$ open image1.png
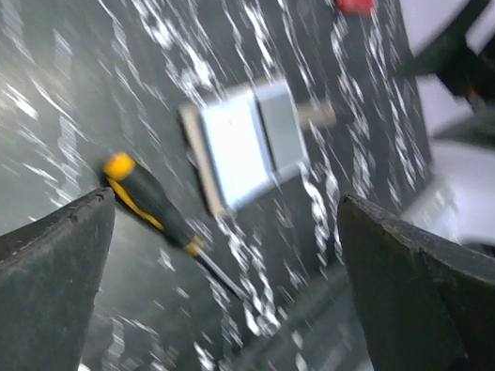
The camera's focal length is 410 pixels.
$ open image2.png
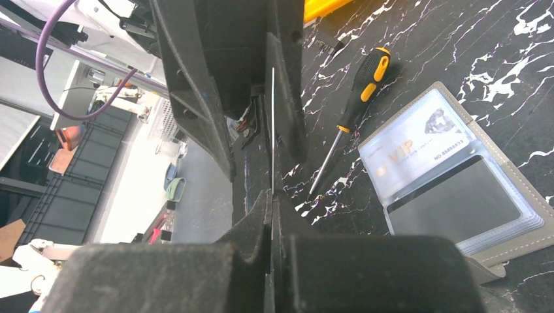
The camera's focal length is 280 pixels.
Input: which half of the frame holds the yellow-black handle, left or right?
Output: right
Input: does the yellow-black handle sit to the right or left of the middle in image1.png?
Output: left
